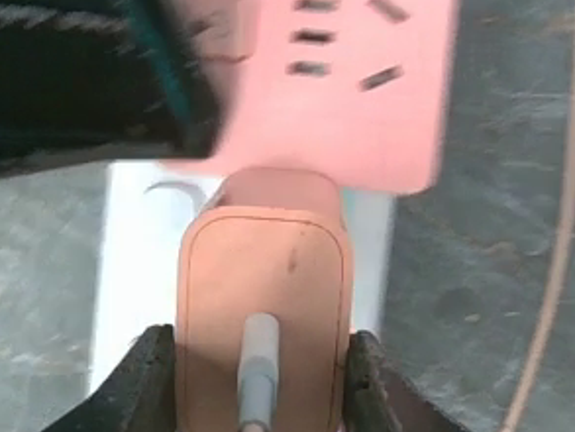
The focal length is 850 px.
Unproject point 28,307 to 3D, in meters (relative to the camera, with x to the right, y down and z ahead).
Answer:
(-0.081, 0.029, 0.264)

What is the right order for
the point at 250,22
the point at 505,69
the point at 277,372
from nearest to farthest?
the point at 277,372
the point at 250,22
the point at 505,69

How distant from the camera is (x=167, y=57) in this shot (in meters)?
0.151

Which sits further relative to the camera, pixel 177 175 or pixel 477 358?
pixel 477 358

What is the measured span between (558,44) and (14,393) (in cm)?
20.0

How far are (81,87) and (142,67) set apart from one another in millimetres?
13

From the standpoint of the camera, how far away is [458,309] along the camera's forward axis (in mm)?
262

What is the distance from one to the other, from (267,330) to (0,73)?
55 mm

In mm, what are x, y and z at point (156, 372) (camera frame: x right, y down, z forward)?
(-19, 22, 120)

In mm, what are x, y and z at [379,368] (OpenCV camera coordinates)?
(13, 22, 121)

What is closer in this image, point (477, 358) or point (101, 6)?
point (101, 6)

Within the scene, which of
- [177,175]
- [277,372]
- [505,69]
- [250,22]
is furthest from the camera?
[505,69]

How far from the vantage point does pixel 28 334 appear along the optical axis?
26.4 cm

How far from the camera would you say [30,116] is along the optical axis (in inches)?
5.24

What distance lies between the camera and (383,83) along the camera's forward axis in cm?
17.1

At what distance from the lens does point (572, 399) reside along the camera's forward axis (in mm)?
263

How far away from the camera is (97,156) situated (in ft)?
0.481

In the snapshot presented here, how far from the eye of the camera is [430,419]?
0.332 ft

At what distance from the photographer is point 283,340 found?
5.21 inches

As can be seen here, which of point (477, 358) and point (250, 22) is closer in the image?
point (250, 22)

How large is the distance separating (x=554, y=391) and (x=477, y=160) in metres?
0.076

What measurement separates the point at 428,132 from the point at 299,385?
0.064 m

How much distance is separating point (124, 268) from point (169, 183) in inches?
1.04
